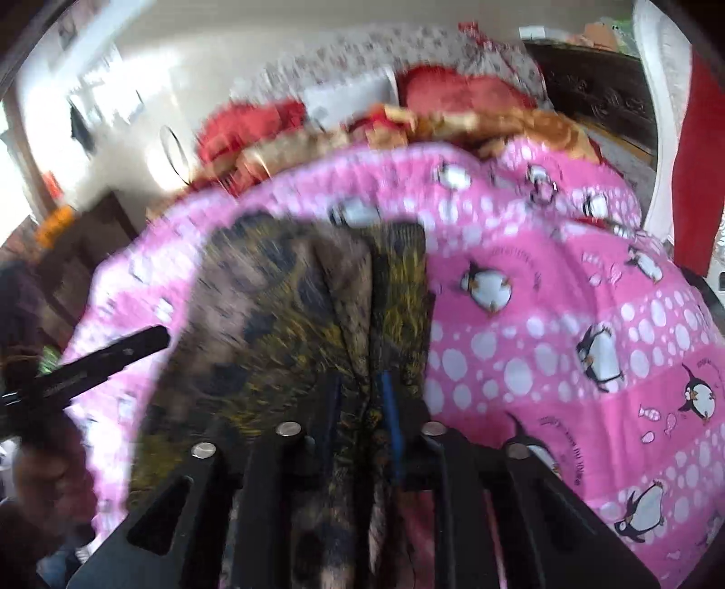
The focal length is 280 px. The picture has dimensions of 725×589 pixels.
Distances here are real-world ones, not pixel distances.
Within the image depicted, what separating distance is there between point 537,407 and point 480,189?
193mm

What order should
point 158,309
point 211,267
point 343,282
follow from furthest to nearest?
point 158,309 > point 211,267 > point 343,282

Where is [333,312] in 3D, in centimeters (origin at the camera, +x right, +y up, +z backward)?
(-1.7, -0.5, -16.4)

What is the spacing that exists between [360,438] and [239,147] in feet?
1.55

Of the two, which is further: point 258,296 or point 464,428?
point 258,296

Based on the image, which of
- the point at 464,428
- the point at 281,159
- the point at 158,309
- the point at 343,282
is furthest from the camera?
the point at 281,159

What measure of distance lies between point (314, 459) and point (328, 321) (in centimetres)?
9.9

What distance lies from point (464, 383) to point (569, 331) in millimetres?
83

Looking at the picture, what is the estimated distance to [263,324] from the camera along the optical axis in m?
0.17

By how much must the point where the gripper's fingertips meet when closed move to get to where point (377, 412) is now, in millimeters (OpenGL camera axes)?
(6, -17, -1)

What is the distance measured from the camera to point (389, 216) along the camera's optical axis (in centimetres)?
23.9

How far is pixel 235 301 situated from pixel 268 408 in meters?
0.09

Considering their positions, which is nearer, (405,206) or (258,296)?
(258,296)

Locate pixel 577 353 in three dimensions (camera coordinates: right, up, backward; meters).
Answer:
(0.144, -0.033, -0.145)

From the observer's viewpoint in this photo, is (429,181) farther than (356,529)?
Yes

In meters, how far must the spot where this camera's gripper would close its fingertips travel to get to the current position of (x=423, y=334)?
0.05

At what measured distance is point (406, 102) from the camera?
25.16 inches

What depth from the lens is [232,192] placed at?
370 millimetres

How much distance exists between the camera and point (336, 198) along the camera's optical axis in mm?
251

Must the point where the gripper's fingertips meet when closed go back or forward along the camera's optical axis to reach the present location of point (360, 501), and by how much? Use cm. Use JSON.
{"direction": "back", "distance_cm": 2.7}

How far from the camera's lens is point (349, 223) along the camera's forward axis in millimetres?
223

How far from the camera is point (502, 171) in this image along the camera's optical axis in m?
0.34

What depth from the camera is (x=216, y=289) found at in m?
0.20

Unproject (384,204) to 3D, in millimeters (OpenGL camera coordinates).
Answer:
(20, 93, -249)

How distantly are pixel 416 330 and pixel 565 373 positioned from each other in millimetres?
104

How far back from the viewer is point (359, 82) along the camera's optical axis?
61.5 cm

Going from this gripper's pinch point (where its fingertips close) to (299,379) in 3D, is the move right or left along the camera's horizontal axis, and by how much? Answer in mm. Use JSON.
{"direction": "left", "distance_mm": 36}
